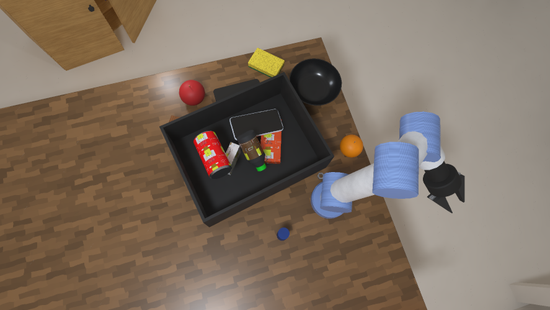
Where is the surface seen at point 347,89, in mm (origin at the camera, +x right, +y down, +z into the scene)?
(437, -393, 2042)

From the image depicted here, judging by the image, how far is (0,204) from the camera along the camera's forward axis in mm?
982

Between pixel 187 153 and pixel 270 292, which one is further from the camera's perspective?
pixel 187 153

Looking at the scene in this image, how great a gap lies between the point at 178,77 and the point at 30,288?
0.74 metres

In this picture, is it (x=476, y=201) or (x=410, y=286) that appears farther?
(x=476, y=201)

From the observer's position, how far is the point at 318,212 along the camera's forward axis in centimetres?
99.6

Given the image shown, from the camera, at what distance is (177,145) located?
3.480 feet

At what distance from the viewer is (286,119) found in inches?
43.56

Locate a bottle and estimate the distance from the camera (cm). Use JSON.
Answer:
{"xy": [252, 149], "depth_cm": 97.7}

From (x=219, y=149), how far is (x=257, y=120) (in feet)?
0.63

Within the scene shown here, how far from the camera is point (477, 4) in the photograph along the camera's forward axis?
90.28 inches

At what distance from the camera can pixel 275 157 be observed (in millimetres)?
1043

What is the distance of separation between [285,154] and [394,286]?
0.50m

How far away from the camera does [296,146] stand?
42.51 inches

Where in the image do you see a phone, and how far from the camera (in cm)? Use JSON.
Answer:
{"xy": [257, 123], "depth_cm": 105.5}

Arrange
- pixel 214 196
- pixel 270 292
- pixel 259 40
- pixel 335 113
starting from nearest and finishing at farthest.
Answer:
pixel 270 292
pixel 214 196
pixel 335 113
pixel 259 40

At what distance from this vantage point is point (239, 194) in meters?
1.02

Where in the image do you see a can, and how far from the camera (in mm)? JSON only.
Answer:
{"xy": [212, 155], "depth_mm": 899}

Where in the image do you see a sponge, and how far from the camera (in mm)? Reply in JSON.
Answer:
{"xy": [266, 63], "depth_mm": 1140}

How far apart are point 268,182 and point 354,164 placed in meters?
0.28

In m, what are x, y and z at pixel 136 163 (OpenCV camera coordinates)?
(-0.426, 0.025, 1.039)
